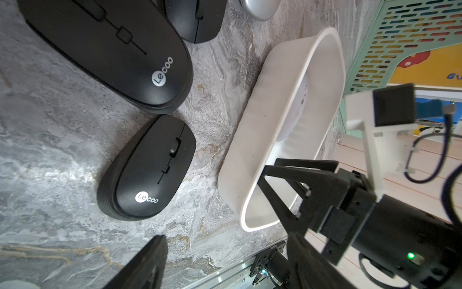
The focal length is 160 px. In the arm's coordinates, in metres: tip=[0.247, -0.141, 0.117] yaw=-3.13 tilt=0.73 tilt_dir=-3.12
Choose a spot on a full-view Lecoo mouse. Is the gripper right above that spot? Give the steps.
Full-view Lecoo mouse: at (142, 180)
Where the gripper would land: (170, 178)
Gap right in the image: about -0.022 m
Gap up in the image: about 0.009 m
Image right, in the arm's axes = (cos(yaw), sin(yaw)) = (cos(-3.13), sin(-3.13)) = (-1.000, -0.012)
Image up, in the arm's axes = (-sin(yaw), cos(yaw)) = (0.012, -1.000)
Move = gap right * image right + gap up * image up = -0.022 * (-1.000, -0.012) + 0.009 * (0.012, -1.000) = (0.022, -0.009) m
Target = tip + move = (0.247, -0.141) + (0.022, -0.009) = (0.269, -0.150) m
Distance to move = sqrt(0.022^2 + (-0.009)^2) = 0.024 m
Lined up (within 0.02 m)? 0.024 >= 0.02, so no
